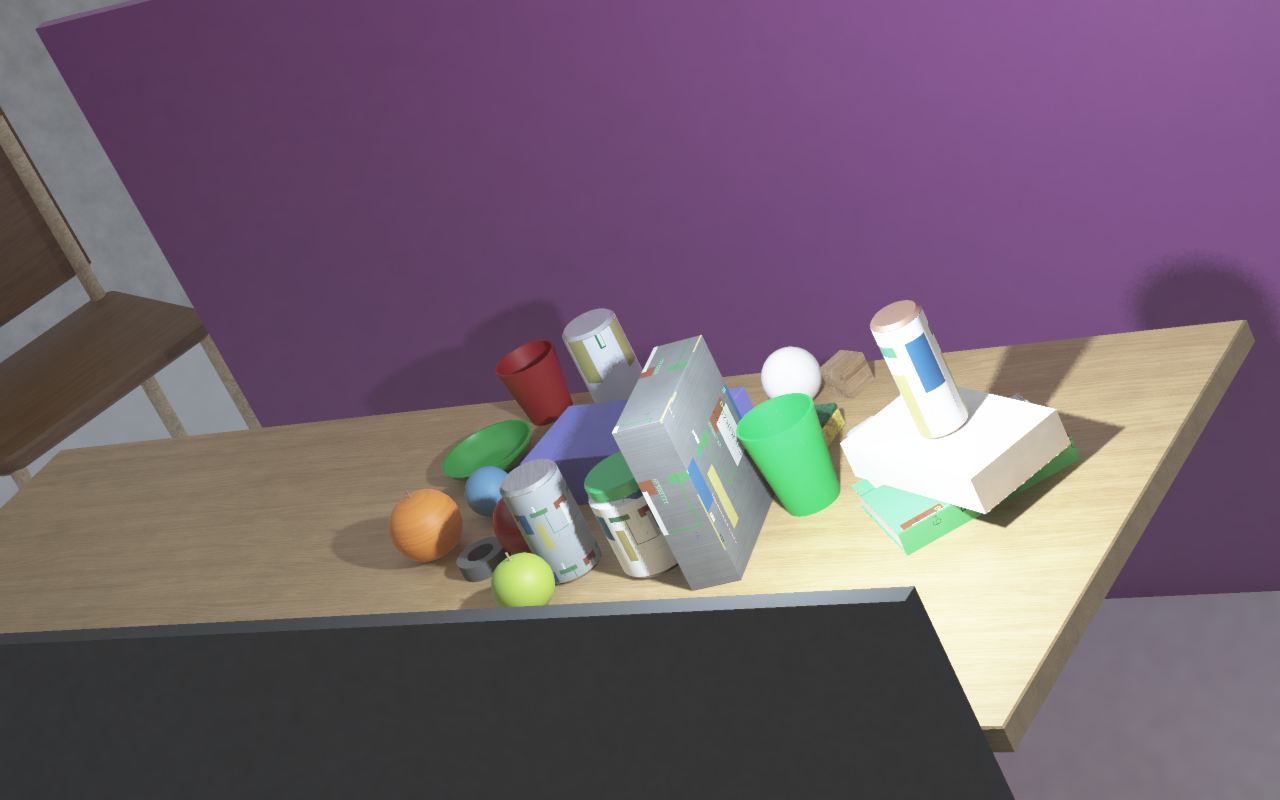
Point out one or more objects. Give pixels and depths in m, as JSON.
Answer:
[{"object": "bowl", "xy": [488, 449], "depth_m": 3.421}, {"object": "can", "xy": [550, 519], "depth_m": 3.027}]

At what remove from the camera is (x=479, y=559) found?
125.65 inches

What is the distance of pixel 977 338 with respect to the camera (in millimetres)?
3582

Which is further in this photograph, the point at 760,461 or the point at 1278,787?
the point at 1278,787

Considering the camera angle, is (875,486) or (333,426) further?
(333,426)

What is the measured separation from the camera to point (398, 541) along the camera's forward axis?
126.70 inches

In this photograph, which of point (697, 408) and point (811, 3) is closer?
point (697, 408)

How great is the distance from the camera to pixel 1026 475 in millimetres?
2783

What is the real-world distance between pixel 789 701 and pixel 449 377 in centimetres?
165.2

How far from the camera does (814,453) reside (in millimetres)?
2937

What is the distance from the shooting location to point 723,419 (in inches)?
116.64

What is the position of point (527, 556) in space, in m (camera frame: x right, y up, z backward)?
(-0.117, -0.163, -3.026)

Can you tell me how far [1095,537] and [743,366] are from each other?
115.8cm

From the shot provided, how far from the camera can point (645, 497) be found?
2.888 meters

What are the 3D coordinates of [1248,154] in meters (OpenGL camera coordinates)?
(0.677, 0.273, -3.231)

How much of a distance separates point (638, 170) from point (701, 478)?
890 mm

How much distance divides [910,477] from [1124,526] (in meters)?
0.239

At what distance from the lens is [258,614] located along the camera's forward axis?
332.3cm
